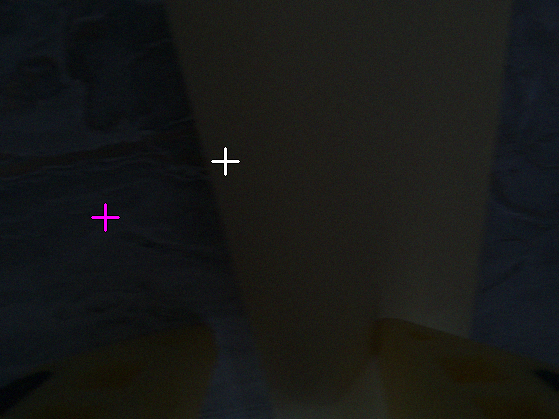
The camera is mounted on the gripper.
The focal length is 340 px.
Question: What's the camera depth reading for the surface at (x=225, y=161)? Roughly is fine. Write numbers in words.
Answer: seven centimetres

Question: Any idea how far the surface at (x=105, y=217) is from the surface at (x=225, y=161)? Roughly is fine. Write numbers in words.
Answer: three centimetres

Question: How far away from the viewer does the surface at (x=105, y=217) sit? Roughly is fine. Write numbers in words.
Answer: seven centimetres

